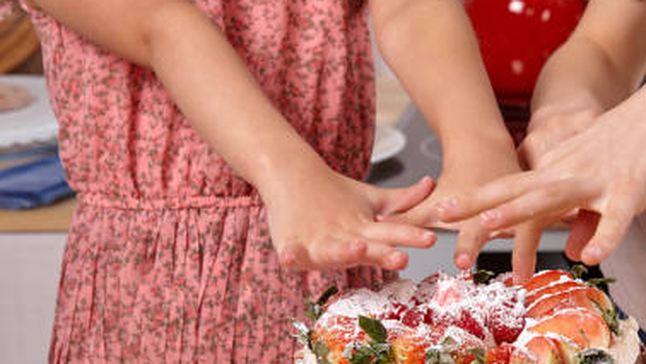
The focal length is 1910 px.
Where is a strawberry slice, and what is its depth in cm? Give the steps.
Position in the image: (576, 328)
Edge pixels: (537, 323), (609, 332)
Size in pixels = sqrt((609 - 537)^2 + (332 - 323)^2) = 73 px
Physical size ≈ 4.1 cm
Depth = focal length * physical size / size in pixels = 1910 * 4.1 / 73 = 107.3 cm
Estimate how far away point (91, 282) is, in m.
1.52
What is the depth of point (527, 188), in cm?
114.8
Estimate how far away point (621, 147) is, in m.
1.15
